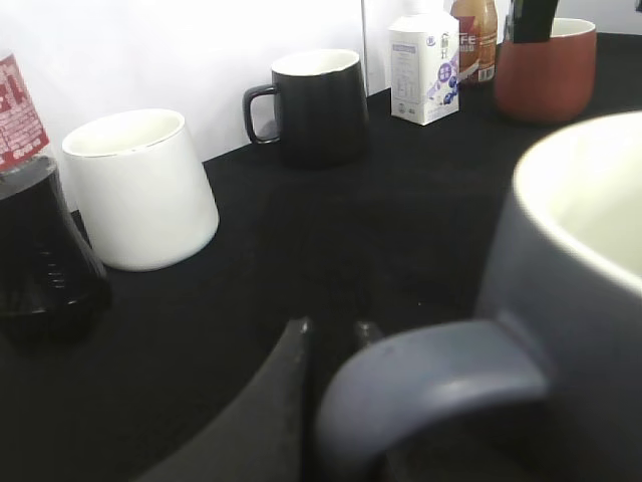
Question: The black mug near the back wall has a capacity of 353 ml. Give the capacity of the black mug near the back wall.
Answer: 353 ml

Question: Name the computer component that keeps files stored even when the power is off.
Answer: The storage drive (SSD or hard disk)

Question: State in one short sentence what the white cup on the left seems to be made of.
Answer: It seems to be made of glazed ceramic.

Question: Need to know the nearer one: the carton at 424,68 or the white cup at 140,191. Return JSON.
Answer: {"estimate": "white cup"}

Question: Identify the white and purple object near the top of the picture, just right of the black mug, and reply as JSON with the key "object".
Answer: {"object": "carton"}

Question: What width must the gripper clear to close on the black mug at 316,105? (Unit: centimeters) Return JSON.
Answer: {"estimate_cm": 11.0}

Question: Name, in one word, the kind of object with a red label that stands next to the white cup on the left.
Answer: Bottle

